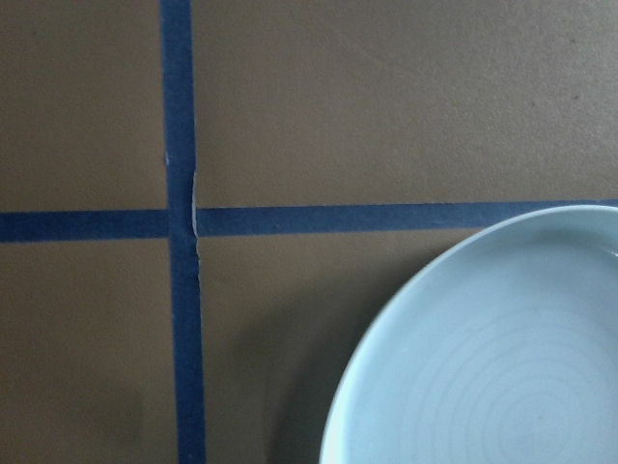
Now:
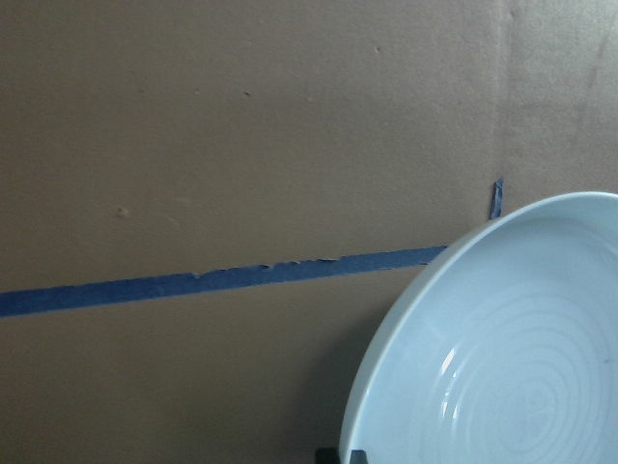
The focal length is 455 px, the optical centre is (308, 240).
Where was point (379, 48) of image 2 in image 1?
out of view
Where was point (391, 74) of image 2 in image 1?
out of view
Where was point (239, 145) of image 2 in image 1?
out of view
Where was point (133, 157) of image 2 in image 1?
out of view
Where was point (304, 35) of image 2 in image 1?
out of view
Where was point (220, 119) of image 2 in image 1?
out of view
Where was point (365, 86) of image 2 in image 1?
out of view
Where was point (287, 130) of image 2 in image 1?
out of view
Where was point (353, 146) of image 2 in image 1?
out of view
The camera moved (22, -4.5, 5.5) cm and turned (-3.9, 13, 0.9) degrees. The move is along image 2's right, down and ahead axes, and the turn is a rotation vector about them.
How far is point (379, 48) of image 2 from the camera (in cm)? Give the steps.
In image 1: out of view, so can't triangulate
Depth ~ 21.4 cm
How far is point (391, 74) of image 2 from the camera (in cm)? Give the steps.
In image 1: out of view, so can't triangulate
Depth ~ 21.9 cm
